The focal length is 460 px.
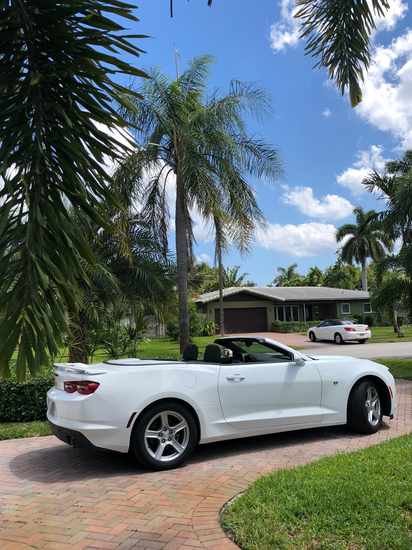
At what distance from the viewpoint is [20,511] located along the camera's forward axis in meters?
4.21

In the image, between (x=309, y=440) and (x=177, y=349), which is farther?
(x=177, y=349)

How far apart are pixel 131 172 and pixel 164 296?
11656 mm

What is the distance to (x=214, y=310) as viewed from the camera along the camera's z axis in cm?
4011

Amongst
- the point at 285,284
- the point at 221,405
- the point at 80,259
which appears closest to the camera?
the point at 80,259

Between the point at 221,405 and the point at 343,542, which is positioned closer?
the point at 343,542

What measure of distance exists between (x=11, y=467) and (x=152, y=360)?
6.94 feet

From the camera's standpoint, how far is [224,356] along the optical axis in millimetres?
6862

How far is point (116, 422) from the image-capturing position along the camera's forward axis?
4990 millimetres

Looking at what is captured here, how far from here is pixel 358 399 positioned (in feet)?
20.6

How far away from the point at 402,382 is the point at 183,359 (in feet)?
24.7

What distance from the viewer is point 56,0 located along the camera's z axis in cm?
179

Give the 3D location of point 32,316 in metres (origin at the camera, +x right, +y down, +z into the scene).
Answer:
(-0.57, 0.13, 1.51)

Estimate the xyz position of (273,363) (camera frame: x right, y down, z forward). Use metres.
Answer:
(0.90, 1.17, 6.12)

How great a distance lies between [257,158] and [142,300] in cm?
520

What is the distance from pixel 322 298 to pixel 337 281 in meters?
19.8

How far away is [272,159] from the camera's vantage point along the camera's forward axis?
13015 millimetres

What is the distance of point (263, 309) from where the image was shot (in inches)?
1632

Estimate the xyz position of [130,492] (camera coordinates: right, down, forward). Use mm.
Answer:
(-746, 2145, 4566)

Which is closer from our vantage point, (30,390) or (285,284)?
(30,390)

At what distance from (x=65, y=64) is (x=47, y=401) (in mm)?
4601

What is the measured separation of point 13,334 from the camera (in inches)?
58.8

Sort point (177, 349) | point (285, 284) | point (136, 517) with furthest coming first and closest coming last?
point (285, 284) > point (177, 349) > point (136, 517)
